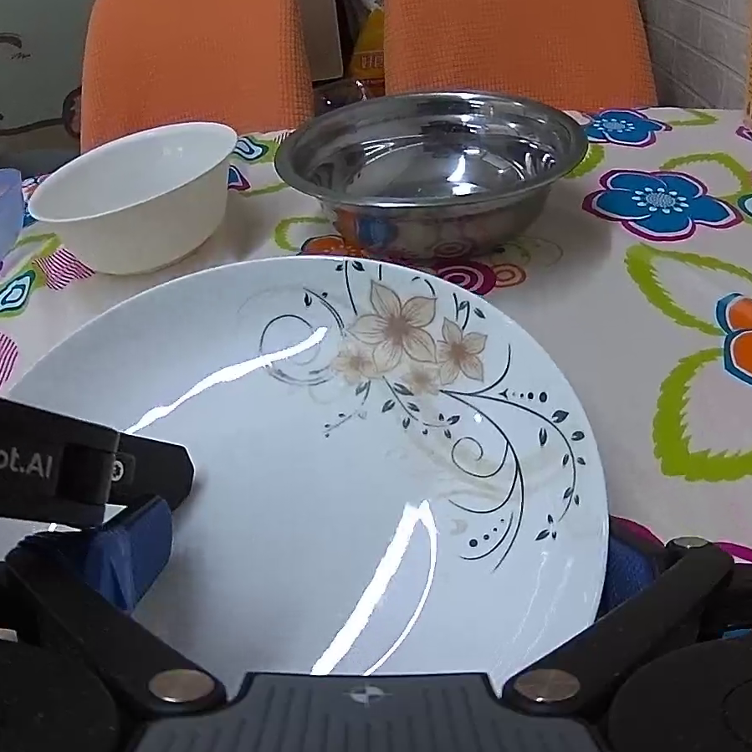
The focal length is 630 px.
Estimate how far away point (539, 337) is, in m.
0.226
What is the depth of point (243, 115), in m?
0.779
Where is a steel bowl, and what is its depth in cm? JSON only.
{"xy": [418, 174], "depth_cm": 30.7}
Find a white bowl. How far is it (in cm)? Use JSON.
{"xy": [158, 212], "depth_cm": 26.3}
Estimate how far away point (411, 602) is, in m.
0.134
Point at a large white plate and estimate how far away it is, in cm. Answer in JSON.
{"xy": [400, 498], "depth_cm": 15.4}
